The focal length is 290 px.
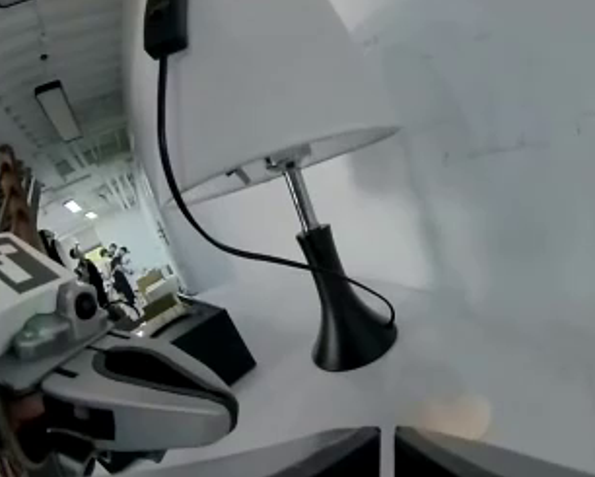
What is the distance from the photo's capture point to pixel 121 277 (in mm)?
4426

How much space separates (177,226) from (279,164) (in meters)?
2.12

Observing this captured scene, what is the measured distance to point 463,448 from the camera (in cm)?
6.7

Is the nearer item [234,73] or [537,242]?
[234,73]

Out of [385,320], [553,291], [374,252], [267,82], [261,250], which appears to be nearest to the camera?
[267,82]

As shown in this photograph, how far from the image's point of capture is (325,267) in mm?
276

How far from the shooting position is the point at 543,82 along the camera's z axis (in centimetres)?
16.3

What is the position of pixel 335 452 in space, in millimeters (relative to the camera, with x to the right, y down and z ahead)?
(8, 68, 79)

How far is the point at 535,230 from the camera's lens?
0.666ft

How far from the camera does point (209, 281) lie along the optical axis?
1933 millimetres

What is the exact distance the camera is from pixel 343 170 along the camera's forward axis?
0.42 meters

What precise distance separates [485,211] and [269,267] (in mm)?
670

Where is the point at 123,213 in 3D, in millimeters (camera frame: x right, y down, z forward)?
(-2730, -440, 4611)

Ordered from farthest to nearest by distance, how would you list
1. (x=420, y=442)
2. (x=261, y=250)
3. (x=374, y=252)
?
(x=261, y=250), (x=374, y=252), (x=420, y=442)

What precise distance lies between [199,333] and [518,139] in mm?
358

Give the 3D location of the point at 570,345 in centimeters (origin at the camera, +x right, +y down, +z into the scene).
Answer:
(24.1, 9.2, 17.6)

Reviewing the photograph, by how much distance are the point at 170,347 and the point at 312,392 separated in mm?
138

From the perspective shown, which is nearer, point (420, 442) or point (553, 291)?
point (420, 442)

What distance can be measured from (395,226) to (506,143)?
0.18 meters

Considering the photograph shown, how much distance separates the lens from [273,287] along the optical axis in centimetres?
63.7

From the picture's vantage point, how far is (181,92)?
0.17 metres

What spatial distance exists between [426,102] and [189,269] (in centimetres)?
259.8
